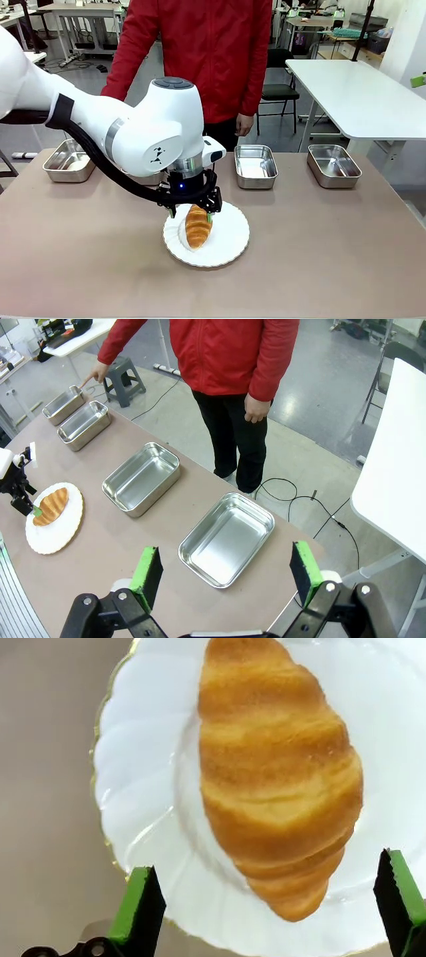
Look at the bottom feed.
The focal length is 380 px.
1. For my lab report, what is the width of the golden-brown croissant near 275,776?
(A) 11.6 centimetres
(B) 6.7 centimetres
(B) 6.7 centimetres
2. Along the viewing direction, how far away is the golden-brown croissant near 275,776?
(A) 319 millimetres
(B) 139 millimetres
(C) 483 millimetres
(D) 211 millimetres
(B) 139 millimetres
